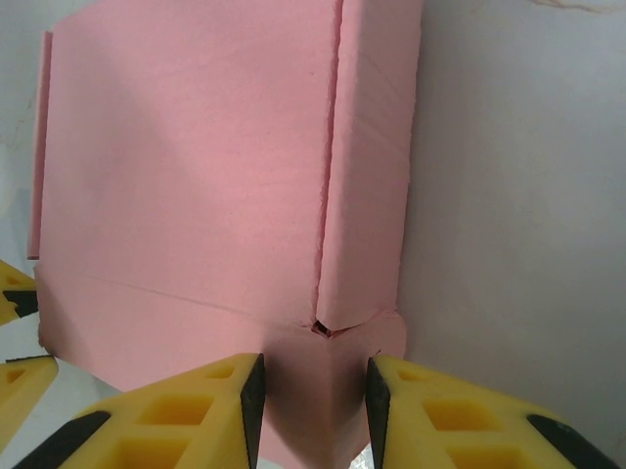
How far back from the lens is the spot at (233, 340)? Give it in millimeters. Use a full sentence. In camera coordinates, the spot at (233, 340) has a depth of 104 mm.
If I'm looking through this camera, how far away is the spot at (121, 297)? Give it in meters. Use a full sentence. The z-distance from the camera to the spot at (121, 297) is 0.133 m.
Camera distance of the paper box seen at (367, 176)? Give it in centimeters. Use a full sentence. The paper box seen at (367, 176) sits 9.2 cm from the camera.
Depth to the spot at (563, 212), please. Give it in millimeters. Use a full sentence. From the viewpoint of this photo, the spot at (563, 212) is 94 mm away.
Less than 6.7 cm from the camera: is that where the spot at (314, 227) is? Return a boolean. false
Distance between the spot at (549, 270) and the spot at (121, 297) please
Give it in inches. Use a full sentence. The actual distance between the spot at (549, 270) and the spot at (121, 297) is close to 5.2 in.
